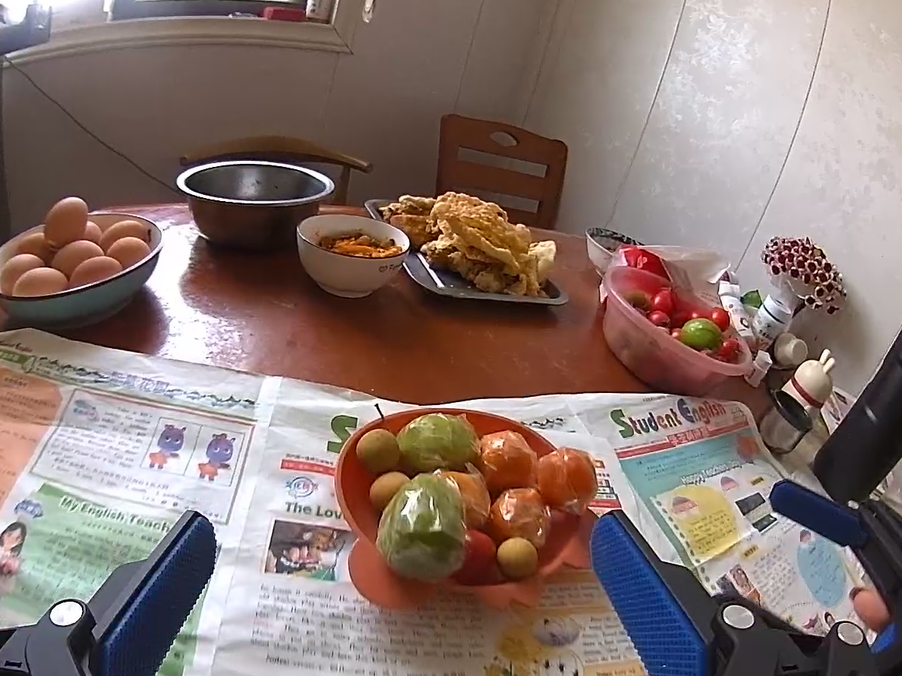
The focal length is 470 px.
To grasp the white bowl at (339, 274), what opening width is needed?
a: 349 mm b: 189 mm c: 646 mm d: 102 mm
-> d: 102 mm
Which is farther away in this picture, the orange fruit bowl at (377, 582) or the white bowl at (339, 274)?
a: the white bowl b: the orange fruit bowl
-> a: the white bowl
